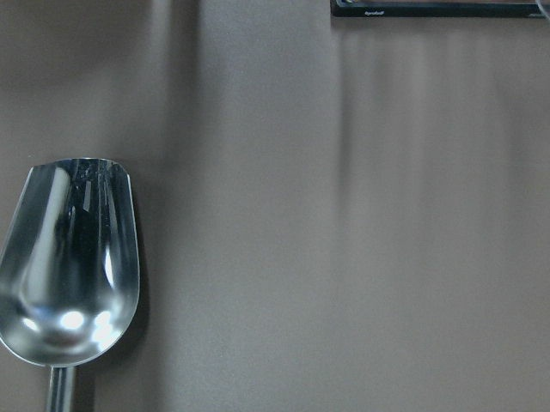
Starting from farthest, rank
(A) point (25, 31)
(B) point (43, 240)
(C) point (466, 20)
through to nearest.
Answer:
1. (C) point (466, 20)
2. (A) point (25, 31)
3. (B) point (43, 240)

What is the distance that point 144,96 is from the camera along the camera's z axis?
0.312 meters

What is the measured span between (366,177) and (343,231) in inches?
1.93

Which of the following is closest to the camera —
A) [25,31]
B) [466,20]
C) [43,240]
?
[43,240]

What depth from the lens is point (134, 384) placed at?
1.029 ft

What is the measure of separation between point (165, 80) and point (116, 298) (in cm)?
17.1

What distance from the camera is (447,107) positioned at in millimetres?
338

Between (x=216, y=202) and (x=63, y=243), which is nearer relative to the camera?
(x=63, y=243)

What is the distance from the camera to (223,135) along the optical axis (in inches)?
12.56

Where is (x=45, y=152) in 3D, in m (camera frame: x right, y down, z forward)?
(-0.177, -0.040, 0.305)

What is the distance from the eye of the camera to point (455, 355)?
341 mm

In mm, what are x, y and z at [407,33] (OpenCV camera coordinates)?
(110, -144, 333)

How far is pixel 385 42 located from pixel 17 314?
1.131ft

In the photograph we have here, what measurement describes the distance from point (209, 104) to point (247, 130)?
0.037 meters

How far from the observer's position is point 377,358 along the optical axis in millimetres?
334

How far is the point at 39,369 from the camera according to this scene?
306 mm

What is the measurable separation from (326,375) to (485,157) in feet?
0.751

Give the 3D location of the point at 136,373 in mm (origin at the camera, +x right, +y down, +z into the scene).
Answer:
(-110, 134, 314)

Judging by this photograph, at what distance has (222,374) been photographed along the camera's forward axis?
0.321m

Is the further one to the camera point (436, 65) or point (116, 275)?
point (436, 65)

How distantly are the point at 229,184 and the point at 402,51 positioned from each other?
18.2 cm

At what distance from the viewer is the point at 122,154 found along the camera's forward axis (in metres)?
0.311

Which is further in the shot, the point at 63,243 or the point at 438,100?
the point at 438,100
